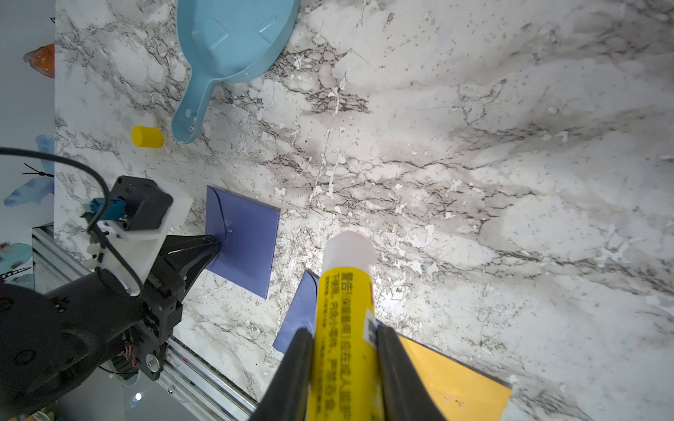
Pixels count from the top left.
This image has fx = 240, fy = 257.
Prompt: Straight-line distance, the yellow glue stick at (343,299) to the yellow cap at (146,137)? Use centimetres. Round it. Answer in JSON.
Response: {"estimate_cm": 36}

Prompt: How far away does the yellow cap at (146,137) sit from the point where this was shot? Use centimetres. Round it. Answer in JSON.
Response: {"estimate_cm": 31}

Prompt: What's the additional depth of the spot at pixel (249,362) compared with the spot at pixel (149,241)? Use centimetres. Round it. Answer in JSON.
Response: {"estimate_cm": 13}

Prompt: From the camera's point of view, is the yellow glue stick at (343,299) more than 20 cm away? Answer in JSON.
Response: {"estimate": false}

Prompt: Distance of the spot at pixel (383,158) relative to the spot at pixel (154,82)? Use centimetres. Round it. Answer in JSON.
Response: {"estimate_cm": 33}

